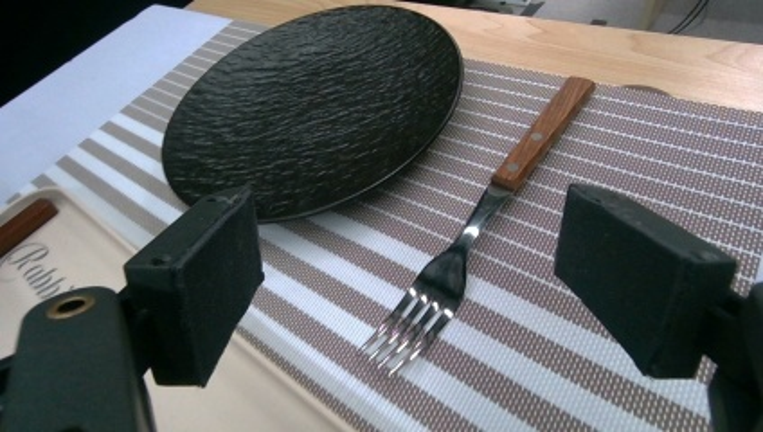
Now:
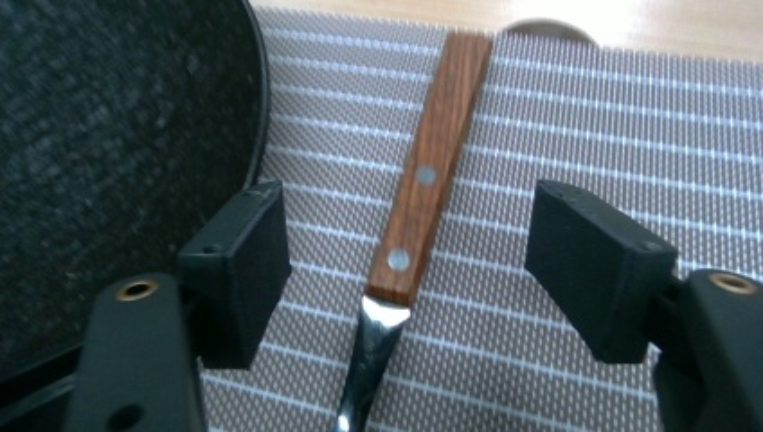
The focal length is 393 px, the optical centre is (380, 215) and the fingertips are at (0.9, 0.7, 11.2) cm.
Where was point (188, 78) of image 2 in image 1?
[416, 80]
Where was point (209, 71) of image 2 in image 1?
[429, 77]
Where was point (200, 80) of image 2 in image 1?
[423, 81]
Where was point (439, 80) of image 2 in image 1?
[556, 97]
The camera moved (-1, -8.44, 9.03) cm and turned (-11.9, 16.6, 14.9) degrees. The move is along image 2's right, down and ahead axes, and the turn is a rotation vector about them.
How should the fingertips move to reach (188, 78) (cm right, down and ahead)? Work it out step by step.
Same point in image 1: (416, 80)
Lens distortion: small
Without the rotation = (416, 80) rotated by (11.9, -16.6, -14.9) degrees = (247, -15)
Disparity in y = -15 - 78 = -93 px
Pixels from centre = -15 - 215 = -230 px
Depth = (focal length * move down - pixels from centre * move ahead) / disparity = (393 * (-8.44) - (-230) * 9.03) / (-93) = (-3316.92 - (-2076.9)) / (-93) = -1240.02 / (-93) = 13.3 cm
Right of the camera = (x - centre x) * depth / focal length = (188 - 380) * 13.3 / 393 = -6.5 cm
Down from the camera = (y - centre y) * depth / focal length = (78 - 215) * 13.3 / 393 = -4.6 cm
Offset = (right, down, depth) - fingertips = (-6.5, -4.6, 13.3) - (0.9, 0.7, 11.2) = (-7.4, -5.3, 2.1) cm
If I closed now, would that point be between the fingertips? no
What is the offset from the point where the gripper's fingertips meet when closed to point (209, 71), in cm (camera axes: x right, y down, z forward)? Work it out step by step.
Same point in image 1: (429, 77)
Lens distortion: small
Without the rotation = (429, 77) rotated by (11.9, -16.6, -14.9) degrees = (260, -21)
Disparity in y = -21 - 71 = -92 px
Pixels from centre = -21 - 215 = -236 px
Depth = (focal length * move down - pixels from centre * move ahead) / disparity = (393 * (-8.44) - (-236) * 9.03) / (-92) = (-3316.92 - (-2131.08)) / (-92) = -1185.84 / (-92) = 12.9 cm
Right of the camera = (x - centre x) * depth / focal length = (209 - 380) * 12.9 / 393 = -5.6 cm
Down from the camera = (y - centre y) * depth / focal length = (71 - 215) * 12.9 / 393 = -4.7 cm
Offset = (right, down, depth) - fingertips = (-5.6, -4.7, 12.9) - (0.9, 0.7, 11.2) = (-6.5, -5.4, 1.7) cm
If I closed now, would that point be between the fingertips? no
